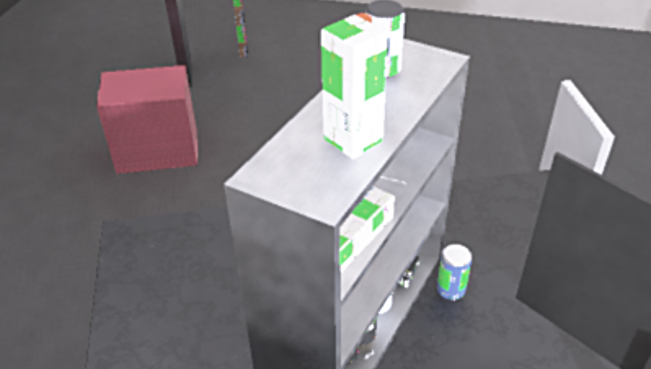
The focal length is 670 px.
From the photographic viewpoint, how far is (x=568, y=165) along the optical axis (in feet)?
3.643

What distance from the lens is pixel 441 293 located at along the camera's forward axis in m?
1.546

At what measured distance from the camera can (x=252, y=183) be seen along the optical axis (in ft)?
3.304

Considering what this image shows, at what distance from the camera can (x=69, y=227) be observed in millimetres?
2633

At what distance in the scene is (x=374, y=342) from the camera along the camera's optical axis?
1.441 meters

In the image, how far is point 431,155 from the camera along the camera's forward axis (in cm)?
134.2

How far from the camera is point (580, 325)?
4.138 ft

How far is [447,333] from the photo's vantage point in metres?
1.473

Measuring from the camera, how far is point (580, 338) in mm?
1278

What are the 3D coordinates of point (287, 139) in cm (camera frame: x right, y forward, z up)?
(-5.9, 108.8, 7.1)
